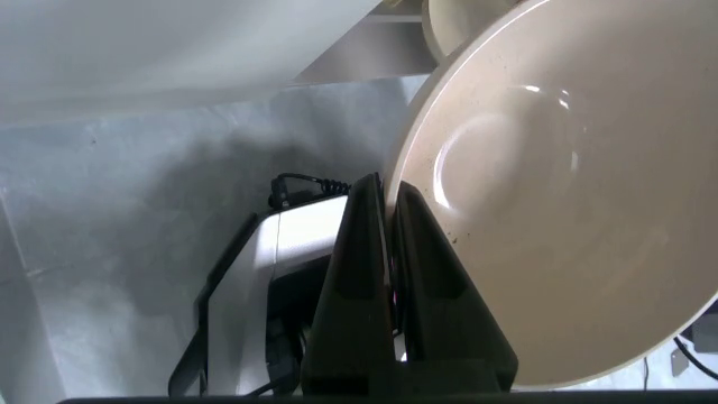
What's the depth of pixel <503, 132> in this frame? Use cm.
15.4
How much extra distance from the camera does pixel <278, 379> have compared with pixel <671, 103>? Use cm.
46.1
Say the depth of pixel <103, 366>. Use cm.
67.7
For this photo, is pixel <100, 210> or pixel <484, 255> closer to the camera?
pixel <484, 255>
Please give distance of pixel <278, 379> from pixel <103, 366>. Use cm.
35.3
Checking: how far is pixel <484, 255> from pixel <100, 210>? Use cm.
69.1
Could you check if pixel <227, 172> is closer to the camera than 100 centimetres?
Yes.
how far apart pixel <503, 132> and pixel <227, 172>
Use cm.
65.7
